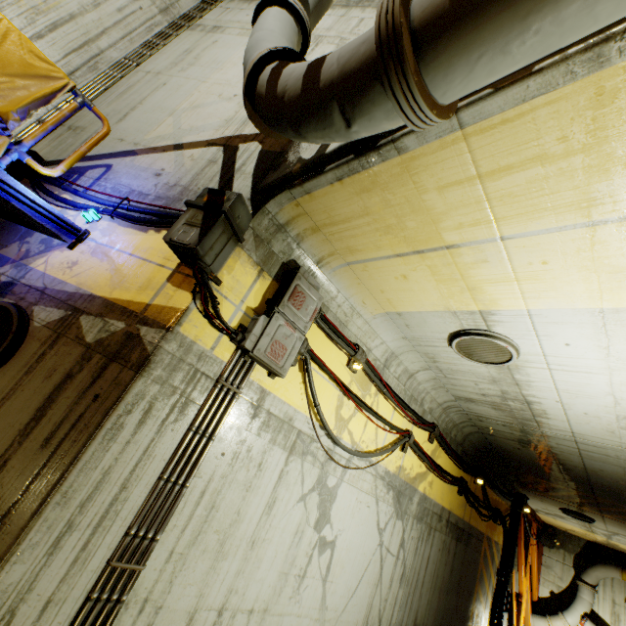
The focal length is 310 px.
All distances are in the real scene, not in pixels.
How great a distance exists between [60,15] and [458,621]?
14159 millimetres

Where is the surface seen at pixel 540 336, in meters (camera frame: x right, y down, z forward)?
(2.60, 0.27, 3.58)

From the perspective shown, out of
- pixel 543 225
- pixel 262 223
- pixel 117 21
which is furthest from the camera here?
pixel 117 21

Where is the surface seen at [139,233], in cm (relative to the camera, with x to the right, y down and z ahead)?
(-197, -90, 354)

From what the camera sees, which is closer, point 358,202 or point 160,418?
point 160,418

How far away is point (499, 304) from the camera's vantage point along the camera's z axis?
11.2 feet

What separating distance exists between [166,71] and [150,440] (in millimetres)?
6041

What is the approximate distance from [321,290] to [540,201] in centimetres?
251

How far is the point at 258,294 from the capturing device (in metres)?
3.54

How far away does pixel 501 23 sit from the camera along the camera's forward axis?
124cm

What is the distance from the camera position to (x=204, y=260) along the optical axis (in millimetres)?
3004

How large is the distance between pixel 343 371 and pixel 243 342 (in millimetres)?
1813

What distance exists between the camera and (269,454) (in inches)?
142

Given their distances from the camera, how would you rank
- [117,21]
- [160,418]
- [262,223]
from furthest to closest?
1. [117,21]
2. [262,223]
3. [160,418]

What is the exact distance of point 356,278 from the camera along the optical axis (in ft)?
13.6

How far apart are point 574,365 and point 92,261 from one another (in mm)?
5662

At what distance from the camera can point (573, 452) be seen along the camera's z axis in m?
5.91

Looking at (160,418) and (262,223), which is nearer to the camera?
(160,418)

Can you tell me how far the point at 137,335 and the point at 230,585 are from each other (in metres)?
2.75

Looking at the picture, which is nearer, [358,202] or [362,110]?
[362,110]

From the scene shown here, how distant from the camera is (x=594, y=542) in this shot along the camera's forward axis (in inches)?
491

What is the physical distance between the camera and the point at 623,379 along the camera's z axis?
11.7 feet

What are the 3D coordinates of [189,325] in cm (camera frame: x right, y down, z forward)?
(-118, 12, 299)
